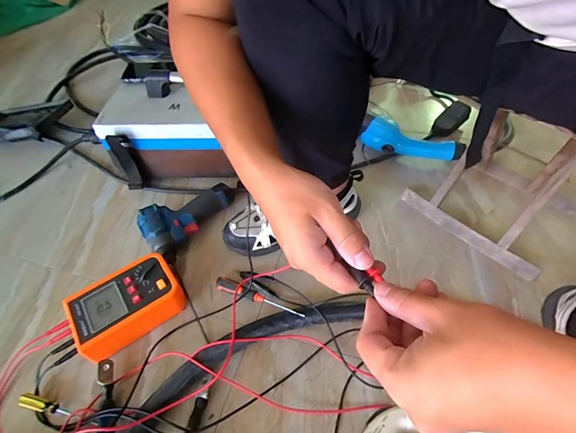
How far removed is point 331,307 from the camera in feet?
1.670

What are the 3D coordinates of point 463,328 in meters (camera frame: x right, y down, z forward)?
(0.098, 0.062, 0.178)

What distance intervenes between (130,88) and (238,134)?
0.567m

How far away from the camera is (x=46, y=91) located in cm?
109.4

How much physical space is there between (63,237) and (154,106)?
0.334 meters

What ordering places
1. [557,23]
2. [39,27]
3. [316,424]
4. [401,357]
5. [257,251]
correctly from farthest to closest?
1. [39,27]
2. [257,251]
3. [316,424]
4. [557,23]
5. [401,357]

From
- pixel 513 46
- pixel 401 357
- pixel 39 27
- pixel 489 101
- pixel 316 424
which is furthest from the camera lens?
pixel 39 27

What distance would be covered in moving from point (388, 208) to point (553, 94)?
35.8 centimetres

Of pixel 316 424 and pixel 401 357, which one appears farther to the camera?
pixel 316 424

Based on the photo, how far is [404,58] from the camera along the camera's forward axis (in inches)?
12.27

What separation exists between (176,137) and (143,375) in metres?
0.435

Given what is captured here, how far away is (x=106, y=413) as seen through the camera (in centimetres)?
43.0

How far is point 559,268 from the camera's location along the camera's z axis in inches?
22.42

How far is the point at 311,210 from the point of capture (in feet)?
0.858

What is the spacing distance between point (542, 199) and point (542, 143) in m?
0.338

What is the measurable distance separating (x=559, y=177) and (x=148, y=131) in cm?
74.0

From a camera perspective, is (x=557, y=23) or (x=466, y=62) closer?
(x=557, y=23)

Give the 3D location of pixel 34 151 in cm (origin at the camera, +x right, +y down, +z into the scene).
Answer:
(-68.7, -17.5, 86.6)

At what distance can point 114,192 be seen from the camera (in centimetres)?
75.3

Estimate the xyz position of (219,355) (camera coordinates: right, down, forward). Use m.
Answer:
(-0.101, 0.206, 0.474)

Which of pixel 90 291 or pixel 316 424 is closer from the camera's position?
pixel 316 424

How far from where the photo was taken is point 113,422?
0.415 meters

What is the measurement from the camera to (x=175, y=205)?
73.1 centimetres
